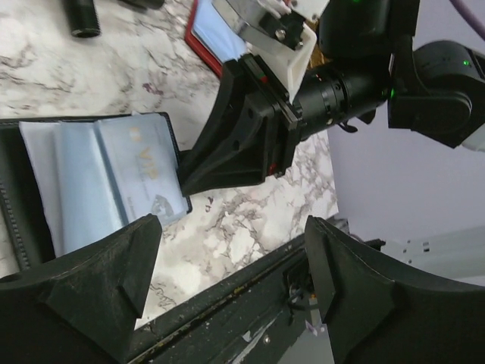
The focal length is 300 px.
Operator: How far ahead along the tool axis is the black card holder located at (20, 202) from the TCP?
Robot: Depth-wise, along the approach, the black card holder lies in front of the fingers by 2.6 cm.
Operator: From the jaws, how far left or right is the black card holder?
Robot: The left/right gap between the gripper fingers and the black card holder measures 13.0 cm left.
